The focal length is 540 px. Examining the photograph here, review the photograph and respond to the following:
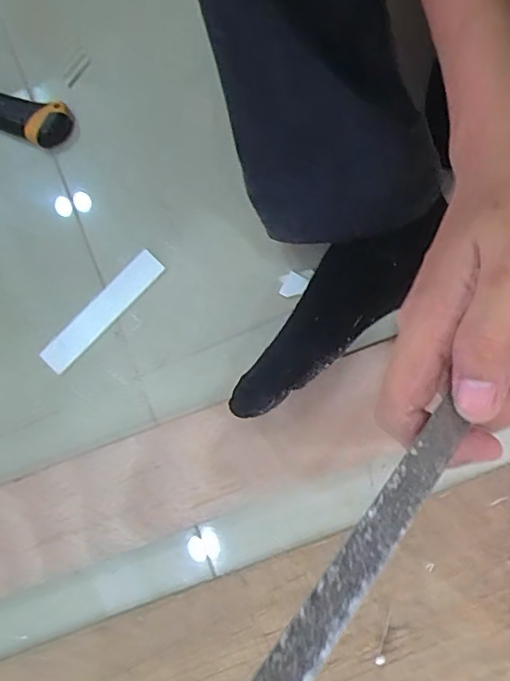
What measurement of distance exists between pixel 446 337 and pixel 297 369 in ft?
0.593

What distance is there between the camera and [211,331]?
0.451 meters

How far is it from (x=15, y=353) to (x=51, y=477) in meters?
0.608

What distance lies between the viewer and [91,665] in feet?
1.333

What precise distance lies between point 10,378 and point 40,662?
0.635 m

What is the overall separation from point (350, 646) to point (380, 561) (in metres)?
0.289

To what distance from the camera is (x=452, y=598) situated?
0.395 metres

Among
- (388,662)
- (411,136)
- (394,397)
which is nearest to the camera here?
(394,397)

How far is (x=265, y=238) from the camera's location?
45.2 cm

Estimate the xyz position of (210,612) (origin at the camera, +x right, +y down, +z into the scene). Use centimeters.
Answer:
(-3.4, 20.7, 40.7)

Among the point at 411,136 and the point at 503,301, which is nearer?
the point at 503,301

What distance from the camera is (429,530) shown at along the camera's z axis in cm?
40.7

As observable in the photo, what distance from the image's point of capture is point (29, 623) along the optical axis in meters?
0.420

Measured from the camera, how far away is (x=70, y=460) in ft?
1.410

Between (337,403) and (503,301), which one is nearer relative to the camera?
(503,301)

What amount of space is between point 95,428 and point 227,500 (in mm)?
123

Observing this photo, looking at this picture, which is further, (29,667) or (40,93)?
(40,93)

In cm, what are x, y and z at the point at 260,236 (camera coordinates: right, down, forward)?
(0.4, -8.8, 45.3)

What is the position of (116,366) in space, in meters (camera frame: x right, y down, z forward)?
(-0.117, 0.022, 0.453)

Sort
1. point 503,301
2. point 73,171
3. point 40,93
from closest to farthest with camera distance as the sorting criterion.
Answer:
point 503,301 → point 73,171 → point 40,93

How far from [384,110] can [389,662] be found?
0.387 meters

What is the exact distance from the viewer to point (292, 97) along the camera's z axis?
334mm

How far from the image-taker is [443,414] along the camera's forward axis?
190mm
